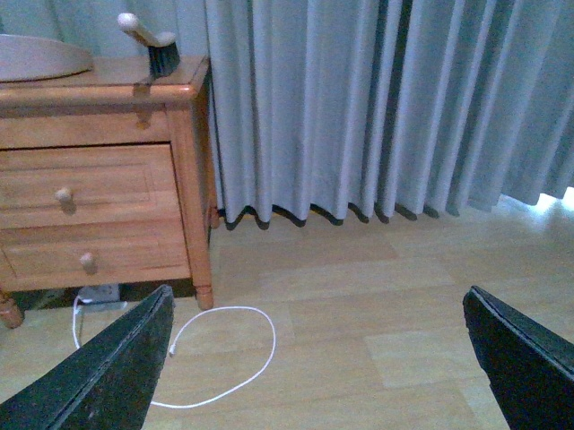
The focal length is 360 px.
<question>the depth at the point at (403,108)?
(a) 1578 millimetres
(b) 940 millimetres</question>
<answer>b</answer>
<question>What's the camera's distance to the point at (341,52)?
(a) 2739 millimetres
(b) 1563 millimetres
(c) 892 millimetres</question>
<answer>c</answer>
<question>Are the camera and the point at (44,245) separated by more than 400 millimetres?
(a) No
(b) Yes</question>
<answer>b</answer>
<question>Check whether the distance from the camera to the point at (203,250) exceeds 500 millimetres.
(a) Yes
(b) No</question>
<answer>a</answer>
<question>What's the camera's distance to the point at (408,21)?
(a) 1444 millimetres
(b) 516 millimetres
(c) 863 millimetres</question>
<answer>c</answer>
